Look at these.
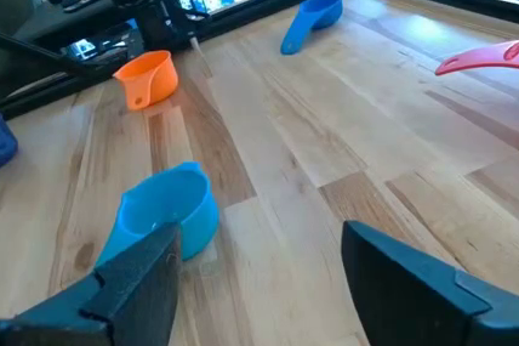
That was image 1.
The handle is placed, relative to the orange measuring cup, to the right in this shot.
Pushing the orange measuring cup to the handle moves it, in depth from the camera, closer
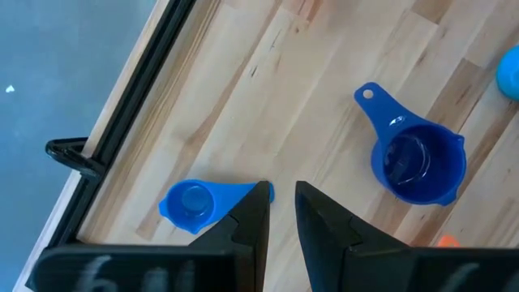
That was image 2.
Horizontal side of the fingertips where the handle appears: right
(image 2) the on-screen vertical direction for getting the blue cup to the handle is up
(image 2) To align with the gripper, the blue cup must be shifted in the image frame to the left.
